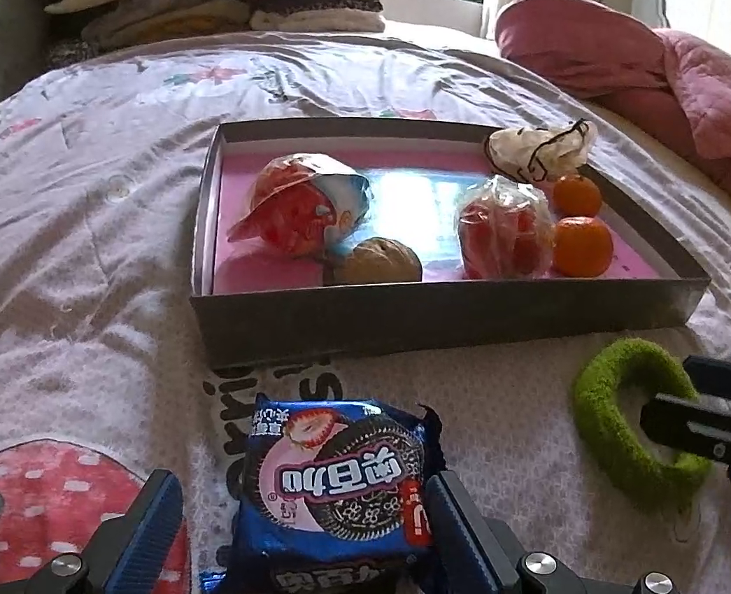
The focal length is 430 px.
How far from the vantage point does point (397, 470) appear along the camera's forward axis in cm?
11.3

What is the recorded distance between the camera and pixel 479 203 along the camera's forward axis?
0.630ft

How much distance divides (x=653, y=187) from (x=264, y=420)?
0.50 meters

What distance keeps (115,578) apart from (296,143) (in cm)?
33.0

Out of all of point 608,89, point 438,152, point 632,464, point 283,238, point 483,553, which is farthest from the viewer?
point 608,89

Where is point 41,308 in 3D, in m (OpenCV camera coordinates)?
(-0.166, 0.000, 0.178)

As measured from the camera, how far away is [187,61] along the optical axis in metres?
0.60

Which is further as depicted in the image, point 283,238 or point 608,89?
point 608,89

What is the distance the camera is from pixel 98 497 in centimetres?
10.8

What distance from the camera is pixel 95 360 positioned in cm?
16.1

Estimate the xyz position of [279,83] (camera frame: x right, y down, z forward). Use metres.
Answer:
(-0.099, -0.275, 0.495)

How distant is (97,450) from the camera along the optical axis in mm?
124

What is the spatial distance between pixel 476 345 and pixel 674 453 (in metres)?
0.11

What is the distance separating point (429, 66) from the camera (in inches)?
25.45

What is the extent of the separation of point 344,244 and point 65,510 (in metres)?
0.17

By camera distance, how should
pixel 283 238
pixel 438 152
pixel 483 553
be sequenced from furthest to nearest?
1. pixel 438 152
2. pixel 283 238
3. pixel 483 553

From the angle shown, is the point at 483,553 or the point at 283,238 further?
the point at 283,238

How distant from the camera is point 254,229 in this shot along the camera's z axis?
201mm

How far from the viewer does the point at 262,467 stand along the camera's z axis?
112mm

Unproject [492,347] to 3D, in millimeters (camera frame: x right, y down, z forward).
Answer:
(57, 21, 189)

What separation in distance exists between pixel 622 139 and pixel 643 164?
0.06 m

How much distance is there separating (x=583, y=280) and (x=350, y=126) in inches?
9.27
